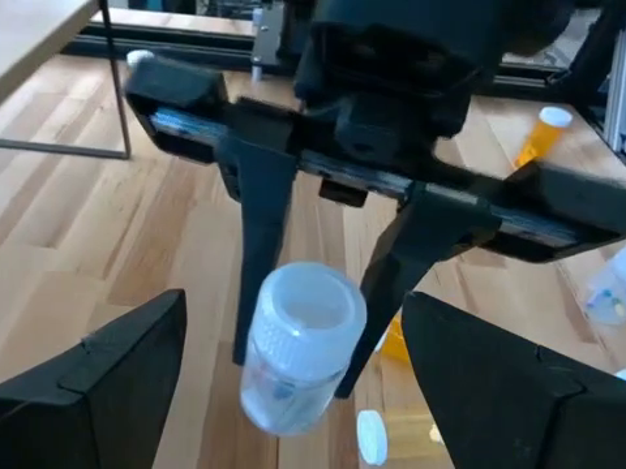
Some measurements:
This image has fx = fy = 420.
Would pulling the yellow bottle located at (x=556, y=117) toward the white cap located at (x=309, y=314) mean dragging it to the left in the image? Yes.
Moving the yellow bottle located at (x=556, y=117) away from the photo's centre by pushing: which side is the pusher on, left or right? Left.
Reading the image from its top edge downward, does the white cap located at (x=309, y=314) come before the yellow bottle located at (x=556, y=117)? No.
